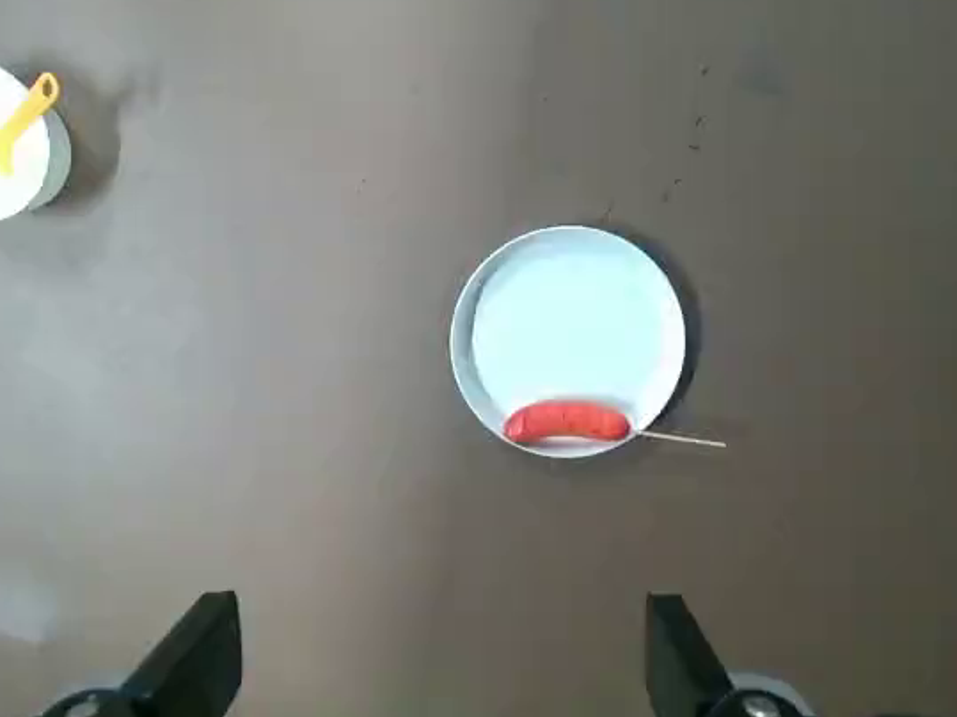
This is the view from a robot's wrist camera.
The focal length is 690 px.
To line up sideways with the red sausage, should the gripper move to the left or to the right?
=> Right.
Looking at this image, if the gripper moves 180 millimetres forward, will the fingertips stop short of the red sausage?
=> Yes.
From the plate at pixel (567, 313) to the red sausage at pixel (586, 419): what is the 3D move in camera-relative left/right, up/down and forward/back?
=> 14 millimetres to the right; 84 millimetres down; 12 millimetres back.
